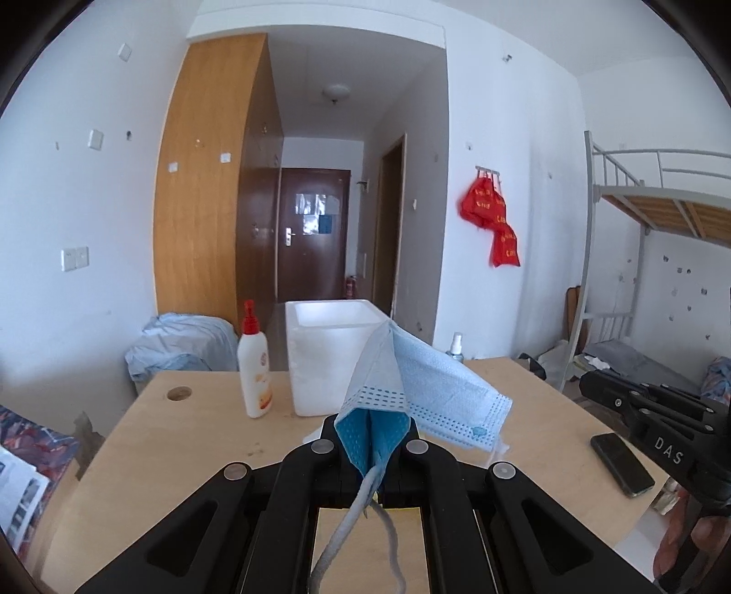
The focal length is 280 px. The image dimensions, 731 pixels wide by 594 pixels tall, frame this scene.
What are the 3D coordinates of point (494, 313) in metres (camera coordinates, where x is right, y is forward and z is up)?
(0.926, 1.897, 0.034)

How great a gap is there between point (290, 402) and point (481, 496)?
0.48 m

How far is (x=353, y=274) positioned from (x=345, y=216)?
0.88 meters

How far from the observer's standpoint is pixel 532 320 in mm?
2020

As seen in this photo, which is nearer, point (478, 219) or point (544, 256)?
point (478, 219)

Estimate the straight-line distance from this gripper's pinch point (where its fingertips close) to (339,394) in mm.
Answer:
342

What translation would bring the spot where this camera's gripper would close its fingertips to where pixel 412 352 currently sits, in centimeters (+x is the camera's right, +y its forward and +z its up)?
(2.3, 0.8, 1.7)

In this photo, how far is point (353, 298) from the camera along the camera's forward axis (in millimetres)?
4163

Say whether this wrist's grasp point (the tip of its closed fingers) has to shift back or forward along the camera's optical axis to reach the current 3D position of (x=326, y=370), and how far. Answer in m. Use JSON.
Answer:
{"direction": "forward", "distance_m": 0.306}

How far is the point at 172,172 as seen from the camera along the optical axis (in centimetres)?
124.7

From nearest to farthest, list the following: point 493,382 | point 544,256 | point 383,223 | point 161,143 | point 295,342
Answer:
1. point 295,342
2. point 493,382
3. point 161,143
4. point 544,256
5. point 383,223

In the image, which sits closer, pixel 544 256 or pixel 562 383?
pixel 562 383

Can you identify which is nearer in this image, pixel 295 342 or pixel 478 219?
pixel 295 342

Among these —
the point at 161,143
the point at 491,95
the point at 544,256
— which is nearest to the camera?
the point at 161,143

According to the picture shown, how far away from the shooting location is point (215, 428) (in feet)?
1.28

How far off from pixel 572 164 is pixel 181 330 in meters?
3.23

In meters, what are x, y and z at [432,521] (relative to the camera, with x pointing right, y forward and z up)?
(0.015, 0.052, -0.048)

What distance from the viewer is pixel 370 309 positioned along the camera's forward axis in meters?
0.54

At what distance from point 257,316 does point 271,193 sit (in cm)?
151.7

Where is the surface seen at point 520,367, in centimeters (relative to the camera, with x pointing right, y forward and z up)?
(41.7, 67.8, -13.4)

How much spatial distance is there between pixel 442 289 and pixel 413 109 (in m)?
1.64

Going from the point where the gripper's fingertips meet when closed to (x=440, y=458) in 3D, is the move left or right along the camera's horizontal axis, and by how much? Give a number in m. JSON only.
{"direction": "right", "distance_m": 0.022}

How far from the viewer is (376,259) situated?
3152 mm

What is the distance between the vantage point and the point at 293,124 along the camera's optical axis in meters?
2.94

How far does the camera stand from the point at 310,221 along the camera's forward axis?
3.87 m

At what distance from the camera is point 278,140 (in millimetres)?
2888

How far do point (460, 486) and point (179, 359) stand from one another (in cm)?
139.7
